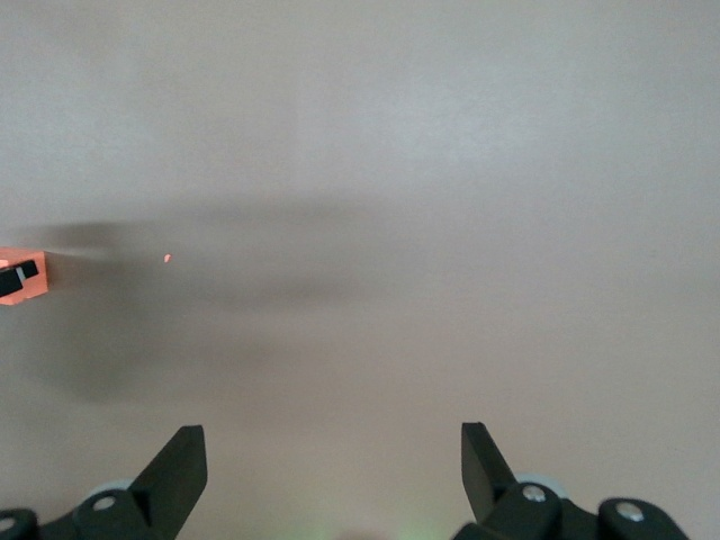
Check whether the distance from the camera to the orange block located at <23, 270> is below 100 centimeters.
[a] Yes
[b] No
a
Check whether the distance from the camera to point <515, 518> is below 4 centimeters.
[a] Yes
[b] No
b
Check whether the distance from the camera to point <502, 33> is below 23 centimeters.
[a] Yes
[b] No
b
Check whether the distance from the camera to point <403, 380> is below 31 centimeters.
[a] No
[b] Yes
a
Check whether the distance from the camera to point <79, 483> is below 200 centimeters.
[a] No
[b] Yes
b
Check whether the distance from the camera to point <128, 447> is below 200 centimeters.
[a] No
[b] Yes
b
